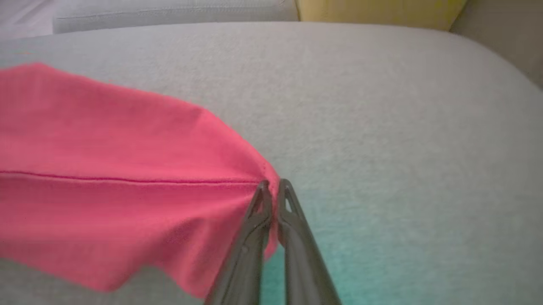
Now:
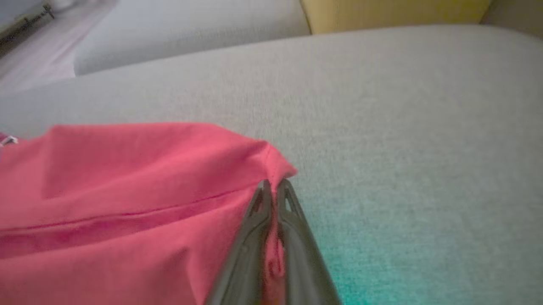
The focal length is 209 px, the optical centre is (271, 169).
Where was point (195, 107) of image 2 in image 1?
[195, 72]
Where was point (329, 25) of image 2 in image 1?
[318, 15]
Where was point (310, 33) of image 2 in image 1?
[299, 19]
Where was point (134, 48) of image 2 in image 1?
[121, 13]
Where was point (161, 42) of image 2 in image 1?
[150, 10]
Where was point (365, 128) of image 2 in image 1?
[344, 102]
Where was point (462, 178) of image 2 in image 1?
[414, 145]
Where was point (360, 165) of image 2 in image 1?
[338, 130]
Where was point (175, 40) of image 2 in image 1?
[166, 9]
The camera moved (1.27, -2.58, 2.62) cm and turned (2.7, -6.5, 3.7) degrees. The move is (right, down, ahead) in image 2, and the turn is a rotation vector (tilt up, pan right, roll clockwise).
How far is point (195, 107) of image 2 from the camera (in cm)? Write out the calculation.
Same point in image 1: (195, 72)
Lens distortion: small
Without the rotation = (195, 72) rotated by (-2.7, 6.5, -3.7) degrees = (217, 91)
Disparity in x = 217 − 195 = 22 px
Pixels from centre = 217 − 271 = -54 px
Depth = (focal length × move right − pixels from centre × move ahead) / disparity = (209 × 1.27 − (-54) × 2.62) / 22 = (265.43 − (-141.48)) / 22 = 406.91 / 22 = 18.5 cm
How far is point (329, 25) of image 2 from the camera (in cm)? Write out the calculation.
Same point in image 1: (318, 15)
Lens distortion: small
Without the rotation = (318, 15) rotated by (-2.7, 6.5, -3.7) degrees = (332, 22)
Disparity in x = 332 − 329 = 3 px, too small to triangulate
Depth by eye ≈ 39.3 cm
